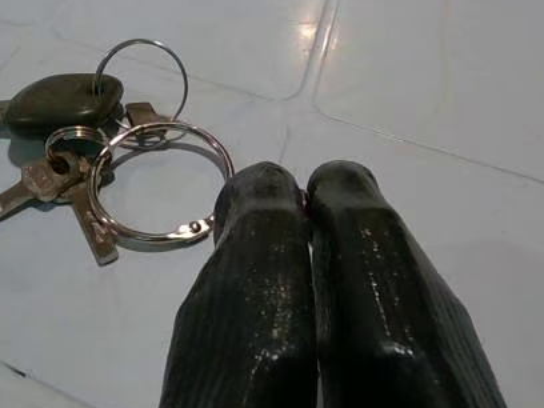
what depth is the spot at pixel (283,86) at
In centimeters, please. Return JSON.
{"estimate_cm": 17.7}
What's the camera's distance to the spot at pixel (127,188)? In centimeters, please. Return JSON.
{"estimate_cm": 15.0}
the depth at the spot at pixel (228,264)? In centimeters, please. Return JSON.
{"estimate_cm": 6.8}
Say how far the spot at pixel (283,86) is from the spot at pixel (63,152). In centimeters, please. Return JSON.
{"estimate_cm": 7.2}
